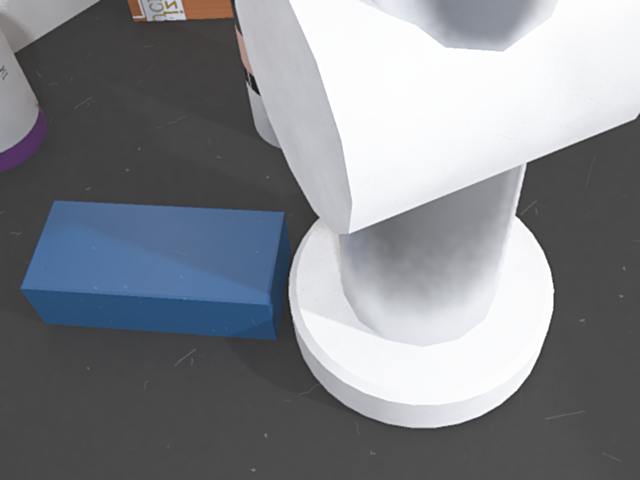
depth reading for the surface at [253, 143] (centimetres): 48.3
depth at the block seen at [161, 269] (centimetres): 38.8
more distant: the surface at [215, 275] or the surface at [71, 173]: surface at [71, 173]
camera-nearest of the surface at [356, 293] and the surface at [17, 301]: surface at [356, 293]
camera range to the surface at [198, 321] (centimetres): 39.6
